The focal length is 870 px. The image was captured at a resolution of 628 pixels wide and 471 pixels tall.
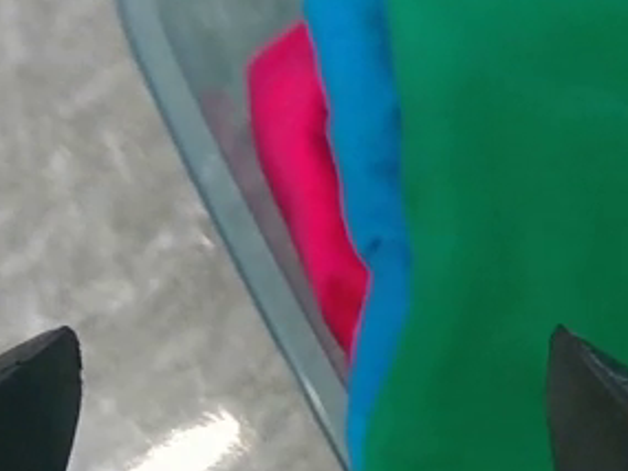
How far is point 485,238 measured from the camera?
224 millimetres

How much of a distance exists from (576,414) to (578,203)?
0.371ft

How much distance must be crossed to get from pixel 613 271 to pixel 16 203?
283mm

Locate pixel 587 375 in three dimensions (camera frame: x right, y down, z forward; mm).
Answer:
(40, 20, 125)

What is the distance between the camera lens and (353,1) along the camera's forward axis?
0.926ft

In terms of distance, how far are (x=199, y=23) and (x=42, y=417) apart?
29.9 centimetres

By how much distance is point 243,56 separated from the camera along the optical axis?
0.399m

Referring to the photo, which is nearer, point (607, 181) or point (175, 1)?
point (607, 181)

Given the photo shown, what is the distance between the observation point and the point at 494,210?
8.94 inches

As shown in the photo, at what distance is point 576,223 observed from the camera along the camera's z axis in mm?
230

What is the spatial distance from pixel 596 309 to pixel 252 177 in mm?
141

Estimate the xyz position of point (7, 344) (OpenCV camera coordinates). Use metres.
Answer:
(-0.138, 0.049, 0.395)

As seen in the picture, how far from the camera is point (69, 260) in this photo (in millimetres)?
396

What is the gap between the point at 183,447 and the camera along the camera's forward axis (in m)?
0.369

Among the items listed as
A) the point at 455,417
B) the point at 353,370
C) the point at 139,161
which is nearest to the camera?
the point at 455,417

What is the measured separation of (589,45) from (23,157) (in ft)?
0.883

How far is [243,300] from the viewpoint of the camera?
377 mm

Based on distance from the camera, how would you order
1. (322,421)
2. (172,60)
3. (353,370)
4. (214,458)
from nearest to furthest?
1. (353,370)
2. (322,421)
3. (172,60)
4. (214,458)

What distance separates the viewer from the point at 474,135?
0.777ft

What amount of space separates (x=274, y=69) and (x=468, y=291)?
0.484 ft

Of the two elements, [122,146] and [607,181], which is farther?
[122,146]

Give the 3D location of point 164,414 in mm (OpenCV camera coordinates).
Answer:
(-64, 77, 374)
